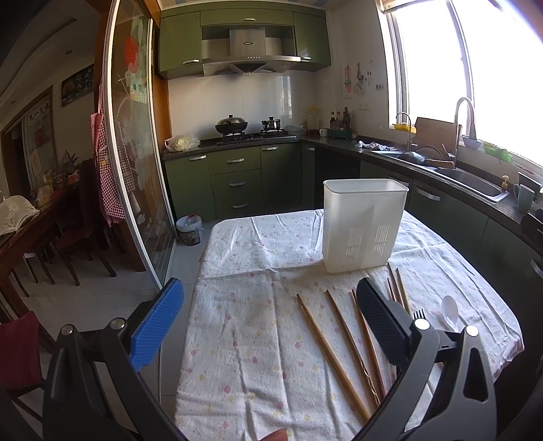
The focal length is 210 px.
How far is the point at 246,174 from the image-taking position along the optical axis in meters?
1.908

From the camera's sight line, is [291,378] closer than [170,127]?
Yes

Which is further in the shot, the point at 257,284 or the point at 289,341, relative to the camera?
the point at 257,284

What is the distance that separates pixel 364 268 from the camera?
1.201 feet

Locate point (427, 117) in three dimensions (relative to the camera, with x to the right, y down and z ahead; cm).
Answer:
(121.6, -80.8, 110.7)

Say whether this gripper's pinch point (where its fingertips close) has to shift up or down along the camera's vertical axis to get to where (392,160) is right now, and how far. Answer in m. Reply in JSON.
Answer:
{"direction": "up", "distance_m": 0.342}

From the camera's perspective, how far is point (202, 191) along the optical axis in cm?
186.9

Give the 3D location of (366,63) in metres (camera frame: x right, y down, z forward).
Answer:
(0.883, -1.451, 1.350)

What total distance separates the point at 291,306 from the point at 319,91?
8.458 feet

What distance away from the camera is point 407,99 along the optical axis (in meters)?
1.228

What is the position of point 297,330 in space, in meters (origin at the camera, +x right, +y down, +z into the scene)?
(0.039, 0.153, 0.265)

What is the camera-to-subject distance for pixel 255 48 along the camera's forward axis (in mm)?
1548

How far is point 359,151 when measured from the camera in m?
1.112

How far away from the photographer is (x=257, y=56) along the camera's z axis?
4.931ft

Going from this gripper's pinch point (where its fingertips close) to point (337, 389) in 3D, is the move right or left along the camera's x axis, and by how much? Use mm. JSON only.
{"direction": "right", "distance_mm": 79}

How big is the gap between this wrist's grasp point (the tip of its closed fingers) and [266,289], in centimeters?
22.6

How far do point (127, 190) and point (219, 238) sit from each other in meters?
0.798

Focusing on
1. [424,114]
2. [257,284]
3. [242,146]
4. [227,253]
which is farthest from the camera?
[242,146]

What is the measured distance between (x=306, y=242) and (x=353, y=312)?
21.2 cm

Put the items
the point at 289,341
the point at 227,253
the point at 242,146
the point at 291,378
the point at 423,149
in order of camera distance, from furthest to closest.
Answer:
the point at 242,146
the point at 423,149
the point at 227,253
the point at 289,341
the point at 291,378

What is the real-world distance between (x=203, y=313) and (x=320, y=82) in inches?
103.94

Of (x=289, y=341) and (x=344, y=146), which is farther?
(x=344, y=146)

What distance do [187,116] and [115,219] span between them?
1431mm

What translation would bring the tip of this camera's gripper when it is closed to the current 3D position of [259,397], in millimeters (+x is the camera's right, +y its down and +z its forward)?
(-11, 166, 47)

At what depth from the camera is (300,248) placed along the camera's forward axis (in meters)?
0.445

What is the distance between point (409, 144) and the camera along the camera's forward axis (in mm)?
1116

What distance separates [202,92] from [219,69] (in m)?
0.365
